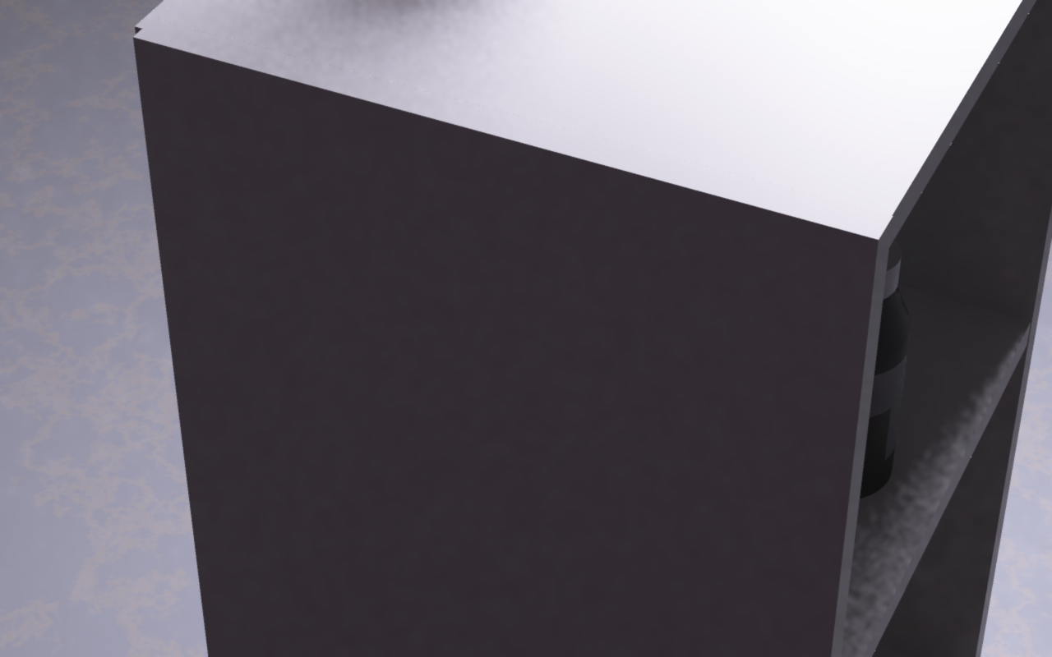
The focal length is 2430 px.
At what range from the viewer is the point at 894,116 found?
29.62 inches

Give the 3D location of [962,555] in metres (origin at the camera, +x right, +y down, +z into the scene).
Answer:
(0.201, 0.104, 1.115)

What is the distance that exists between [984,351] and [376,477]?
285 mm

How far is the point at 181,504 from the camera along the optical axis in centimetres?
158.6

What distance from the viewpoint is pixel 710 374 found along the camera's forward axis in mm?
762

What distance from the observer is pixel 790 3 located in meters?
0.804

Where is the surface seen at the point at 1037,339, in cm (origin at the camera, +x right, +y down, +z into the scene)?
(36.2, 0.8, 171.7)

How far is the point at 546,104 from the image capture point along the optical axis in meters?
0.758

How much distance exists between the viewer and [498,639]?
34.83 inches

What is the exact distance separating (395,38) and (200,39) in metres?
0.063

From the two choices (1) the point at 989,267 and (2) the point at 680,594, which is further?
(1) the point at 989,267

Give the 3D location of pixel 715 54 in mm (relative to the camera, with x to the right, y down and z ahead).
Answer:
(61, -88, 780)

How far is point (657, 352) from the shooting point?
2.515ft

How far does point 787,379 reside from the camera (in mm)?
749

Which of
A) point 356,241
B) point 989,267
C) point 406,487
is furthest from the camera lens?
point 989,267

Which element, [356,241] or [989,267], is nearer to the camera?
[356,241]

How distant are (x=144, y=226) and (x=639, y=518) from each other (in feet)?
3.504

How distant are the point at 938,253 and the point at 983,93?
84 mm

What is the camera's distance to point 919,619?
3.777ft

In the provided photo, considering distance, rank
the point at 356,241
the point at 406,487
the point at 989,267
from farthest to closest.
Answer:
1. the point at 989,267
2. the point at 406,487
3. the point at 356,241

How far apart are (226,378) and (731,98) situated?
22.1 cm

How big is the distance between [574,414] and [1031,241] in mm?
282
